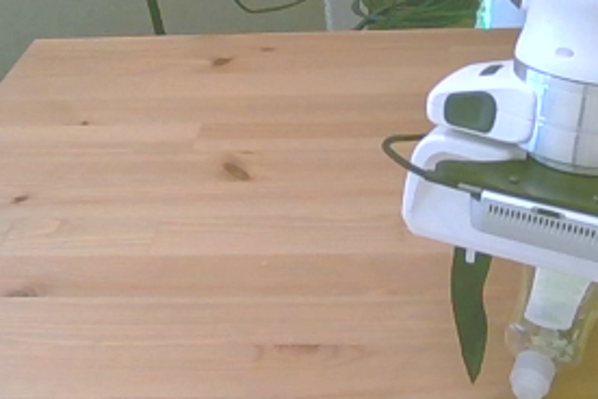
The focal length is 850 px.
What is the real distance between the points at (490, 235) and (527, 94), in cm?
10.0
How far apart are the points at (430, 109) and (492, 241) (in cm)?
9.1
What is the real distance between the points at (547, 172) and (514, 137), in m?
0.028
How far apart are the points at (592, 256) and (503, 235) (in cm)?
5.3
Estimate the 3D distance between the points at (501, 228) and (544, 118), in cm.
8.7
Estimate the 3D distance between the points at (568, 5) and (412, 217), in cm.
17.2
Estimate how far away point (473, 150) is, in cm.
48.7
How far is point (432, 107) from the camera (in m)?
0.485
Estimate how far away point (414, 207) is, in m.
0.522
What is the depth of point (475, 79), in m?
0.500
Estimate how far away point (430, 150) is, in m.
0.501
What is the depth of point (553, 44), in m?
0.444
